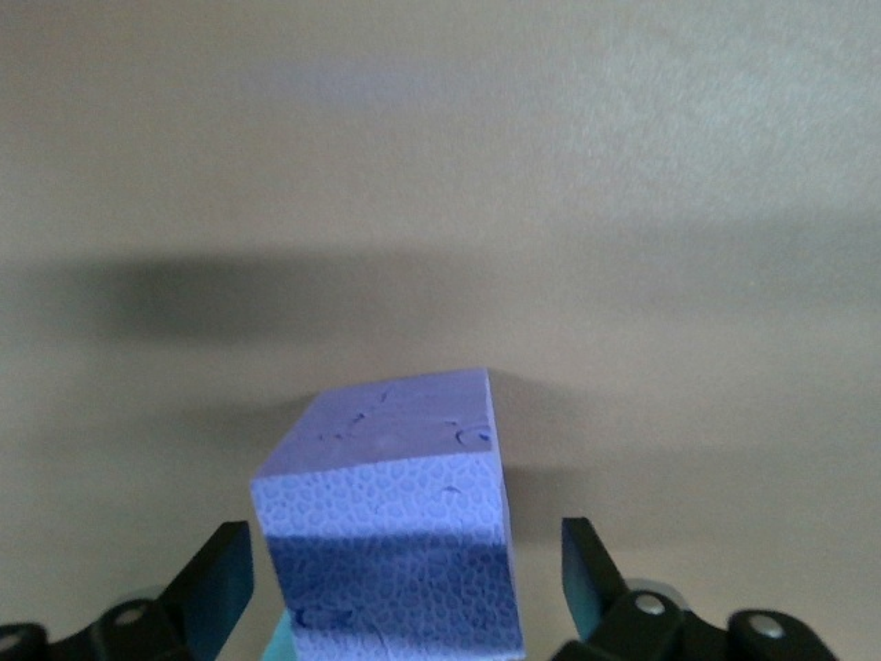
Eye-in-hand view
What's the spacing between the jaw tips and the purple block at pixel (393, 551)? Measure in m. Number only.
0.036

